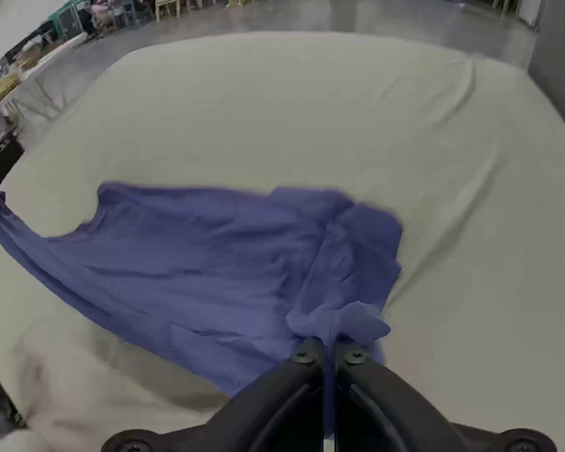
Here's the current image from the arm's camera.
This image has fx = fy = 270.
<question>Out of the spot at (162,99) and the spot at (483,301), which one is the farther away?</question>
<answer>The spot at (162,99) is the more distant one.</answer>
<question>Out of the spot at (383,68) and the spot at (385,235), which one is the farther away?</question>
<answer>The spot at (383,68) is the more distant one.</answer>
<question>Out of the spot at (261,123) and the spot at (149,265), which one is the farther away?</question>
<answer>The spot at (261,123) is the more distant one.</answer>
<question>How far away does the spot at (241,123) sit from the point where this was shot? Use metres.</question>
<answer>It's about 0.582 m away.</answer>
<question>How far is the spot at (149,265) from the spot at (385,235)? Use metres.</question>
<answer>roughly 0.339 m</answer>
